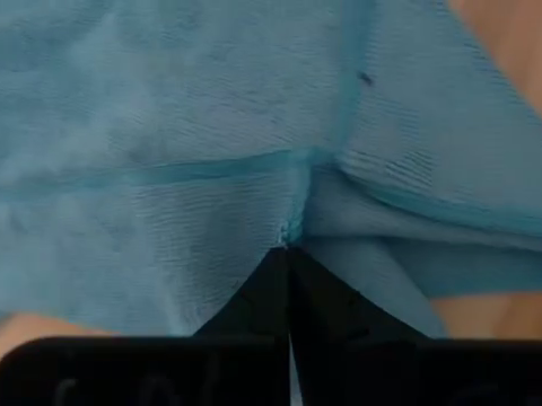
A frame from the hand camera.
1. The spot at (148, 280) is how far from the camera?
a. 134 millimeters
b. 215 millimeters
a
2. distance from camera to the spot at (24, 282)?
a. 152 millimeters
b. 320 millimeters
a
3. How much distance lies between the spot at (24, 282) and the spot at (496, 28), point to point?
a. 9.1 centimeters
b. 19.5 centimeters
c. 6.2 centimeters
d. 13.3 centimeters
b
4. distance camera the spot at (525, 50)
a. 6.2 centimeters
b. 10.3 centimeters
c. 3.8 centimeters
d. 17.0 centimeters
b
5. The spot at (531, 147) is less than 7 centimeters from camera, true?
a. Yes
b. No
b
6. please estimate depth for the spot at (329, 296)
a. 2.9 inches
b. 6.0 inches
a
